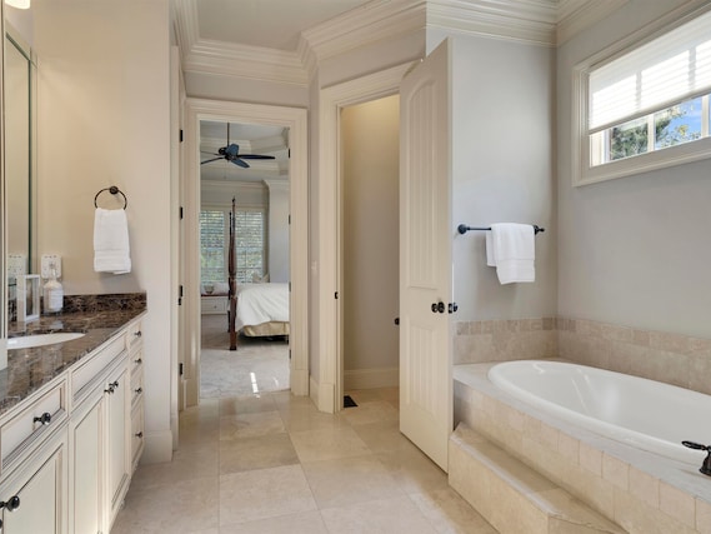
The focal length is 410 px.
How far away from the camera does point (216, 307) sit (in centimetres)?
834

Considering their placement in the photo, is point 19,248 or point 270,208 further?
point 270,208

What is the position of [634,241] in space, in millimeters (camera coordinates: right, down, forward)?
(1642, -147, 2395)

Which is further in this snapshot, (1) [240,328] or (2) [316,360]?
(1) [240,328]

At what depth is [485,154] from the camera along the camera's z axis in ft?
9.15

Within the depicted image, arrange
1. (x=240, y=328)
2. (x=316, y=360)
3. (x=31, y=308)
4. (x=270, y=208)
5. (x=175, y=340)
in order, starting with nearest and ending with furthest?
(x=31, y=308) → (x=175, y=340) → (x=316, y=360) → (x=240, y=328) → (x=270, y=208)

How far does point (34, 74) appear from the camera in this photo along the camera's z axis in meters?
2.25

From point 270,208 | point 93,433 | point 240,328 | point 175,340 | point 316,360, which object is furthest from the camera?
point 270,208

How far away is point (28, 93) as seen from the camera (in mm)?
2190

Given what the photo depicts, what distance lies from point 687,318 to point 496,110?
169 centimetres

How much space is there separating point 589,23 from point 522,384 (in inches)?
92.8

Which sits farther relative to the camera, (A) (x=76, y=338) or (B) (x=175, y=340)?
(B) (x=175, y=340)

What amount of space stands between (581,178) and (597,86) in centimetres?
60

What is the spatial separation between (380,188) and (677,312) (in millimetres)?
2415

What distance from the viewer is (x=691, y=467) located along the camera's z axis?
4.35ft

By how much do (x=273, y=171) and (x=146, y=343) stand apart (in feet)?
20.3

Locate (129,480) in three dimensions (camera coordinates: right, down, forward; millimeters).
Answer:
(-1070, 1012, 1958)

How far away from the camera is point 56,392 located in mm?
1176

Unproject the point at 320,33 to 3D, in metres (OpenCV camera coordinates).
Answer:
(-0.26, -1.74, 3.05)

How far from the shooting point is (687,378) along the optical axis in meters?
2.11

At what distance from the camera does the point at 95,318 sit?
2.07m

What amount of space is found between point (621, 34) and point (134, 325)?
326 cm

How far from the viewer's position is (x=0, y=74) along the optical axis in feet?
3.91
